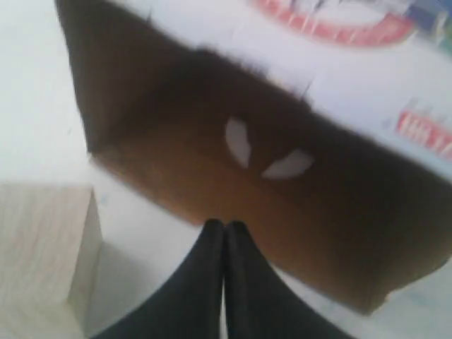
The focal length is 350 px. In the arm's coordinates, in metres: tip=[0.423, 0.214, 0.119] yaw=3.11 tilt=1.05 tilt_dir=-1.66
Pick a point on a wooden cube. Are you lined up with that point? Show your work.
Wooden cube: at (51, 236)
Spot straight below the gripper: (198, 333)
Offset right in the picture ≈ -0.079 m
Offset up in the picture ≈ 0.028 m
Picture right, in the arm's axes = (cos(yaw), sin(yaw)) = (cos(3.11), sin(3.11)) = (-1.000, 0.032)
Picture up, in the arm's axes = (-sin(yaw), cos(yaw)) = (-0.032, -1.000)
Move = offset right * picture right + offset up * picture up = -0.079 * (-1.000, 0.032) + 0.028 * (-0.032, -1.000) = (0.078, -0.031) m
Goal = tip + move = (0.423, 0.214) + (0.078, -0.031) = (0.501, 0.183) m
Length of the move = sqrt(0.078^2 + (-0.031)^2) = 0.084 m
Lined up (within 0.02 m)? 0.084 >= 0.02, so no
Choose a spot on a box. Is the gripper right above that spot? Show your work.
Box: at (191, 123)
Spot straight below the gripper: (198, 333)
Offset right in the picture ≈ -0.015 m
Offset up in the picture ≈ 0.172 m
Picture right, in the arm's axes = (cos(yaw), sin(yaw)) = (cos(3.11), sin(3.11)) = (-1.000, 0.032)
Picture up, in the arm's axes = (-sin(yaw), cos(yaw)) = (-0.032, -1.000)
Move = offset right * picture right + offset up * picture up = -0.015 * (-1.000, 0.032) + 0.172 * (-0.032, -1.000) = (0.009, -0.172) m
Goal = tip + move = (0.423, 0.214) + (0.009, -0.172) = (0.432, 0.042) m
Length of the move = sqrt(0.009^2 + (-0.172)^2) = 0.172 m
Lined up (within 0.02 m)? 0.172 >= 0.02, so no
